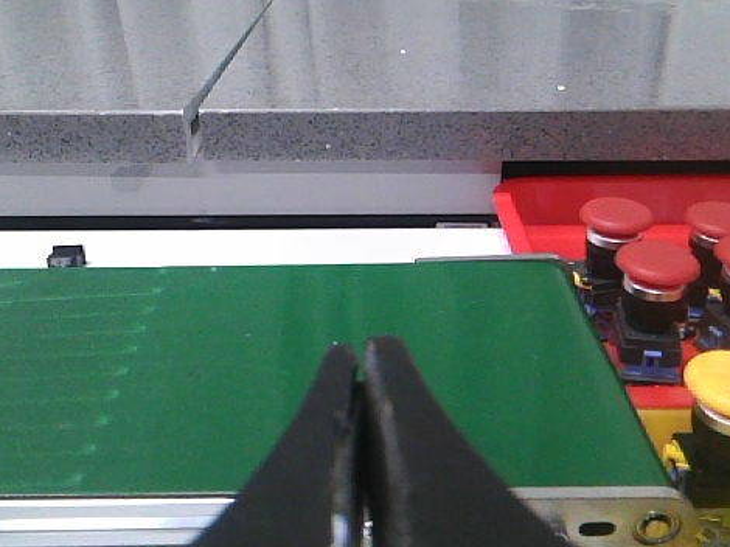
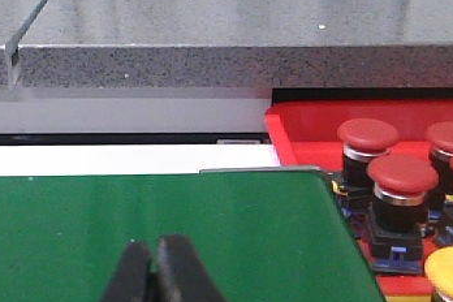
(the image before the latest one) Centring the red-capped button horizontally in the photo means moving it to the left.
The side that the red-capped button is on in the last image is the right.
